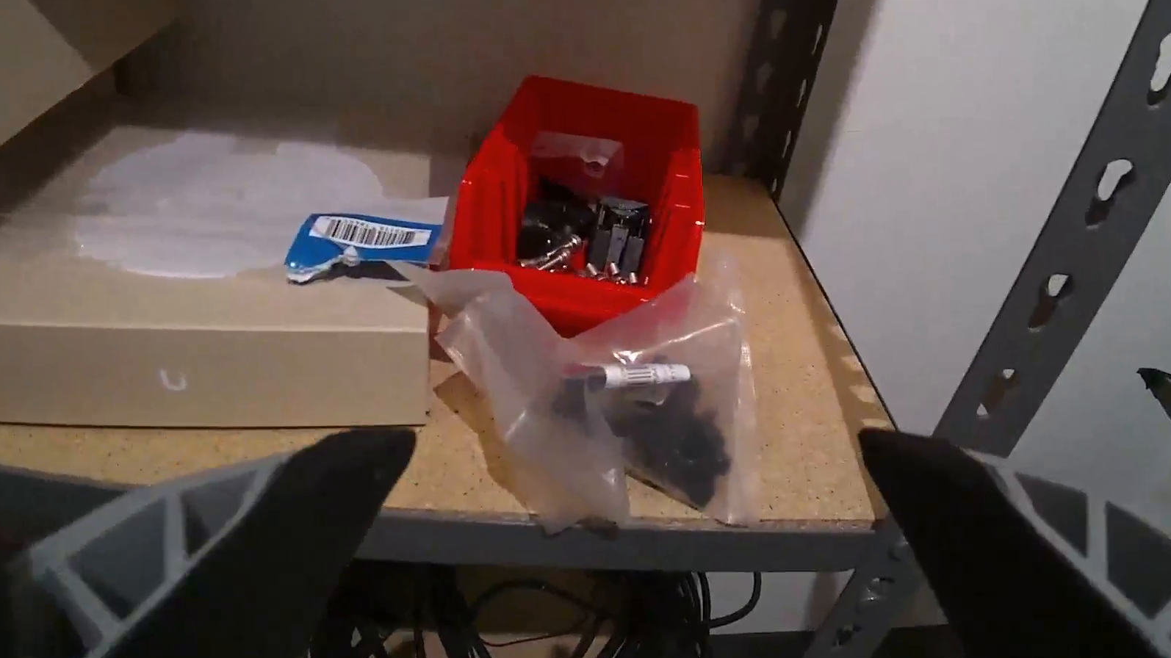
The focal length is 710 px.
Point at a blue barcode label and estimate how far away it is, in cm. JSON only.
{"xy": [360, 240], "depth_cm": 28.0}
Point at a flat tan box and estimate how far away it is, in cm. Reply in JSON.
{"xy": [184, 330], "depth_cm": 23.0}
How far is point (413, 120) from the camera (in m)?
0.407
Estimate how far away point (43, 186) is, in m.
0.281
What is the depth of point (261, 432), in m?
0.256
